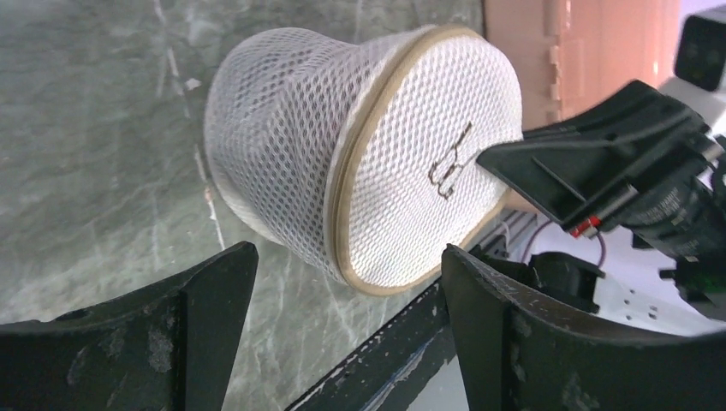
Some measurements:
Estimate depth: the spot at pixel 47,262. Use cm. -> The camera is 18.0 cm from the spot at pixel 47,262.
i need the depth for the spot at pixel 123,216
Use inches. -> 8.0 in from the camera.
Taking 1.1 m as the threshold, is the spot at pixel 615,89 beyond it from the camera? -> No.
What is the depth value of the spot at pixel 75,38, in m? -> It's roughly 0.184 m from the lens.
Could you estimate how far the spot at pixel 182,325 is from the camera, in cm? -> Approximately 8.9 cm.
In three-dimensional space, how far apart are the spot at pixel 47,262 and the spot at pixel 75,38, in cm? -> It comes to 11.3 cm.
